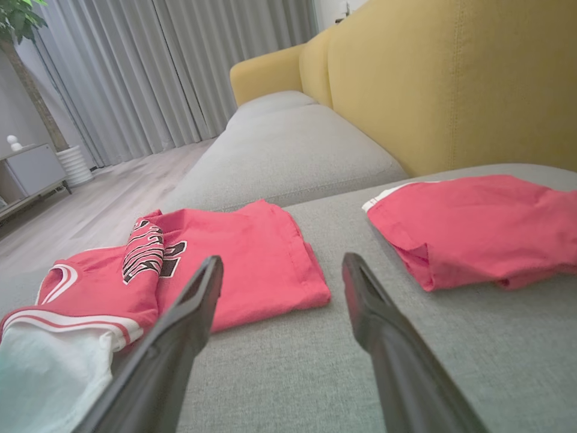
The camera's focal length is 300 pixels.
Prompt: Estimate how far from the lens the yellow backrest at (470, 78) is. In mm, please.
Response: Around 494 mm.

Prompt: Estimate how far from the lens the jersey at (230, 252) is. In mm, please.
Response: Around 322 mm.

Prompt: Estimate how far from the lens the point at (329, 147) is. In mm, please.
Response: Around 712 mm.

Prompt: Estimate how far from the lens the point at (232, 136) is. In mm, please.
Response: Around 1100 mm.

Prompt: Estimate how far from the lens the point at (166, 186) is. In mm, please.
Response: Around 2119 mm.

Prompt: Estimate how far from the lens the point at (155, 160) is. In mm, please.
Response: Around 3115 mm.

